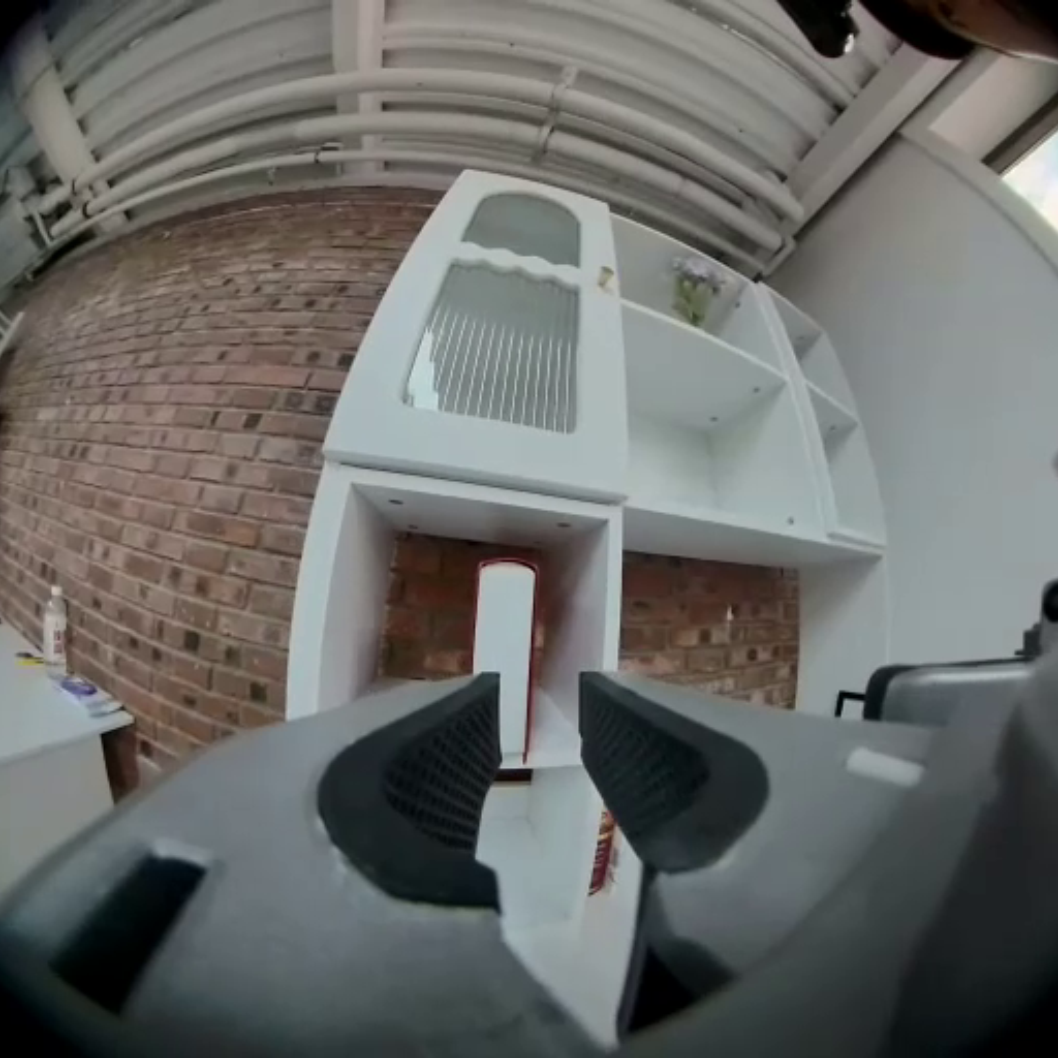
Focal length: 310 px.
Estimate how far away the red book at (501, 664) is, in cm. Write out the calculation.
Physical span ≈ 4.7 cm
Edge pixels: (474, 663), (532, 666)
Span in the image = √((532 − 474)² + (666 − 663)²) = 58 px
Distance from the camera = focal length × physical span / span in the image = 310 × 4.7 / 58 = 25.1 cm
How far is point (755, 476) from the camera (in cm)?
55.9
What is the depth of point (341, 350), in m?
0.592
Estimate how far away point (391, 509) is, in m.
0.343
